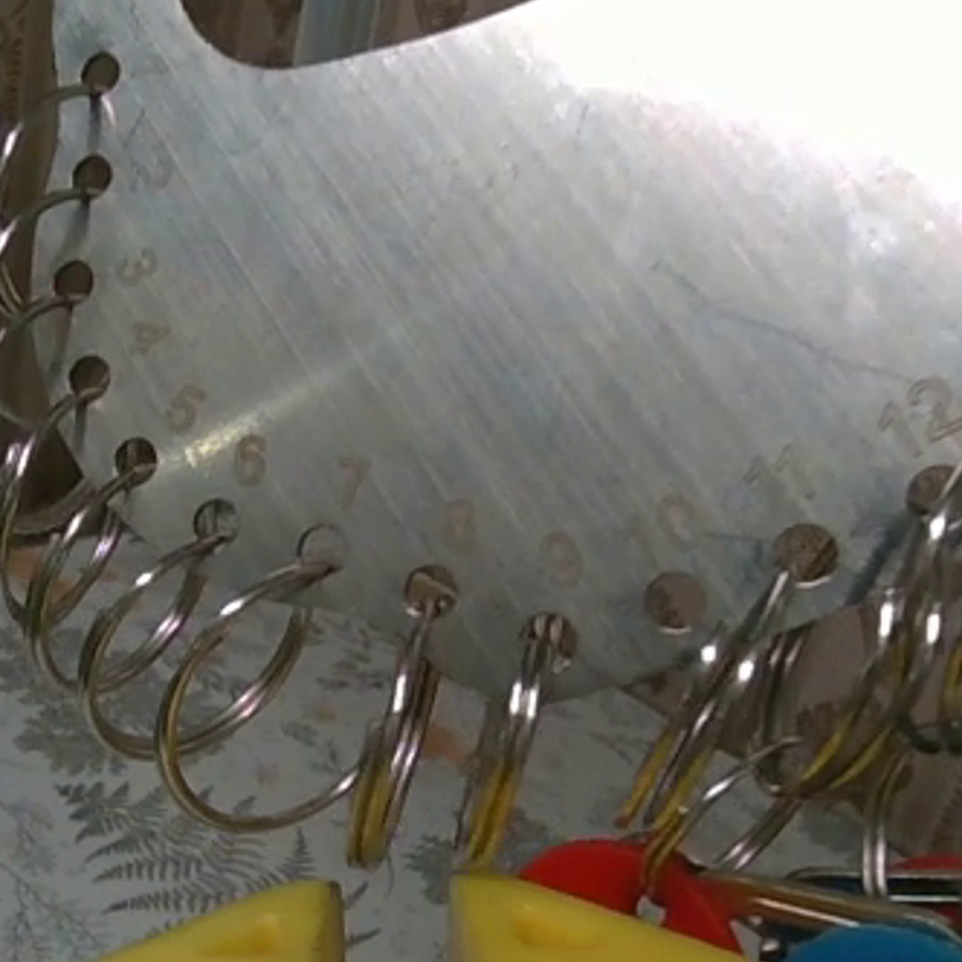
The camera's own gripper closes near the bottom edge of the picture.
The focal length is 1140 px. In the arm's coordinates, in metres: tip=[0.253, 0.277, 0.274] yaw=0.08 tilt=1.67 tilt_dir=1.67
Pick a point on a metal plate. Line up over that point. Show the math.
Metal plate: at (592, 288)
Spot straight below the gripper: (399, 928)
Offset right in the picture ≈ 0.005 m
Offset up in the picture ≈ 0.011 m
Picture right, in the arm's axes = (cos(yaw), sin(yaw)) = (cos(0.08), sin(0.08)) = (0.997, 0.080)
Picture up, in the arm's axes = (-sin(yaw), cos(yaw)) = (-0.080, 0.997)
Move = offset right × picture right + offset up × picture up = 0.005 × (0.997, 0.080) + 0.011 × (-0.080, 0.997) = (0.004, 0.011) m
Goal = tip + move = (0.253, 0.277) + (0.004, 0.011) = (0.257, 0.288) m
Length of the move = √(0.004² + 0.011²) = 0.012 m
Lined up before moving (within 0.02 m)? 0.012 < 0.02, so yes
